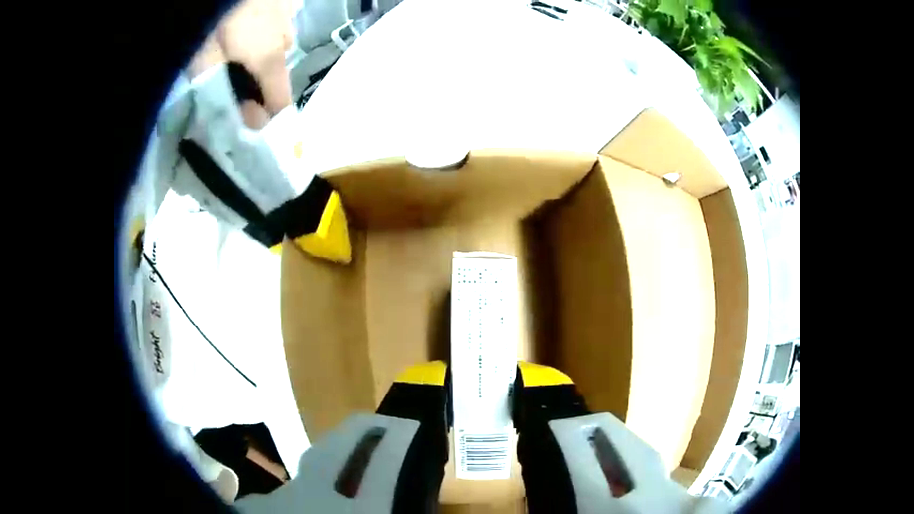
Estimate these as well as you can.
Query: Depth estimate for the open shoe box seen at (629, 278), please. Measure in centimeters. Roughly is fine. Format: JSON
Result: {"estimate_cm": 8}
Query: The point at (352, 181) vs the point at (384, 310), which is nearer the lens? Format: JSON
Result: {"estimate": "point at (352, 181)"}
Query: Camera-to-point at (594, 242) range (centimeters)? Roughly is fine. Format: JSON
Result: {"estimate_cm": 11}
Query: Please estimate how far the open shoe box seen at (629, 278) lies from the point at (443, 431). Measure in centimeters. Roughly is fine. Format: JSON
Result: {"estimate_cm": 10}
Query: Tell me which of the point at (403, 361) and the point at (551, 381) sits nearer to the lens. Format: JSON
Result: {"estimate": "point at (551, 381)"}
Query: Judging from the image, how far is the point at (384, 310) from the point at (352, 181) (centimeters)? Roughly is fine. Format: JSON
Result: {"estimate_cm": 10}
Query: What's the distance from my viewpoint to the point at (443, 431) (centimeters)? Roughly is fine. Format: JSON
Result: {"estimate_cm": 6}
